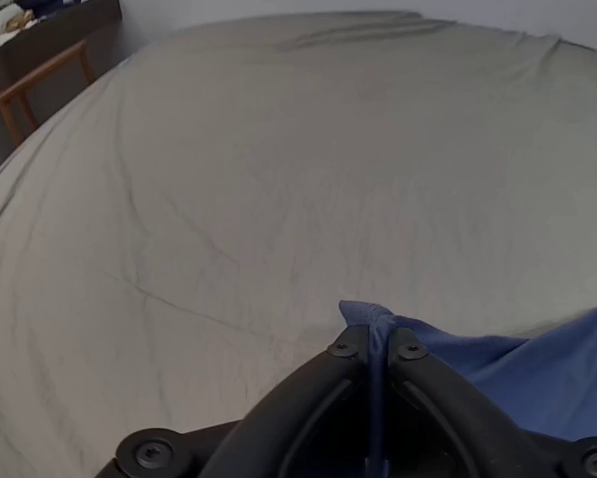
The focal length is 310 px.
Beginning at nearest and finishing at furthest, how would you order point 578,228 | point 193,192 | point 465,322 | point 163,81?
point 465,322 → point 578,228 → point 193,192 → point 163,81

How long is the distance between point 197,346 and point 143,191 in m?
0.222

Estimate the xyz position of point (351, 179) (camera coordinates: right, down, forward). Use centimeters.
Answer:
(5.6, -6.3, 32.8)

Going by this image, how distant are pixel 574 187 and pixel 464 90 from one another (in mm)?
266

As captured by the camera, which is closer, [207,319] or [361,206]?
[207,319]

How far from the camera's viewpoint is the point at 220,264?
11.23 inches

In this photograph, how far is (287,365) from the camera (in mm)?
219

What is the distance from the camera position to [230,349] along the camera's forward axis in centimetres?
23.3

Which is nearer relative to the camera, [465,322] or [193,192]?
[465,322]

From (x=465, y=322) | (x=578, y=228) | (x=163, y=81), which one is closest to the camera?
(x=465, y=322)

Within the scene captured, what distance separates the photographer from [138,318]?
0.856ft

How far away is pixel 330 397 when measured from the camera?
0.074 metres

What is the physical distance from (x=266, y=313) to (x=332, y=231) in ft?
0.315

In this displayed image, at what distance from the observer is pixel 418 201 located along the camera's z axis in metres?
0.294

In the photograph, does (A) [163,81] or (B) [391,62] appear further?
(A) [163,81]

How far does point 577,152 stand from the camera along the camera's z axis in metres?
0.300

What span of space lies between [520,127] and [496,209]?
7.65 inches

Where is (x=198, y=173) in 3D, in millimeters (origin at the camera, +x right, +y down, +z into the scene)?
(-127, -76, 377)

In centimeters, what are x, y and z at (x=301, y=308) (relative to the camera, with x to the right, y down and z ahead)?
(0.1, 5.4, 24.6)

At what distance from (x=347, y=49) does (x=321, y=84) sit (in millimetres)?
197

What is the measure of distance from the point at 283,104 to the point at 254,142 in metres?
0.104

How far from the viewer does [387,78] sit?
1.598ft

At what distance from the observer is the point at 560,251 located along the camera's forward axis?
0.223m
